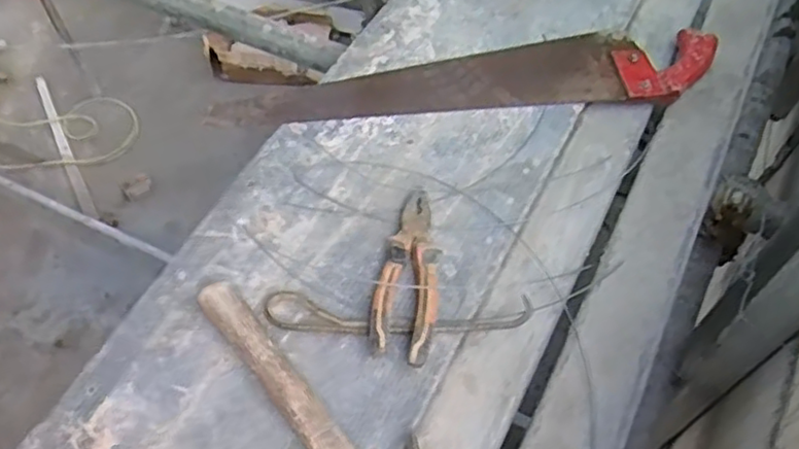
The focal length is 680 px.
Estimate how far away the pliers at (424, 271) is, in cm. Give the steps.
Opposite edges: (417, 190), (384, 352)
Actual size across the line of sight: about 16.0 cm
Size in the image = sqrt((417 - 384)^2 + (352 - 190)^2) = 165 px
Distance = focal length * actual size / size in the image = 680 * 16.0 / 165 = 65.9 cm
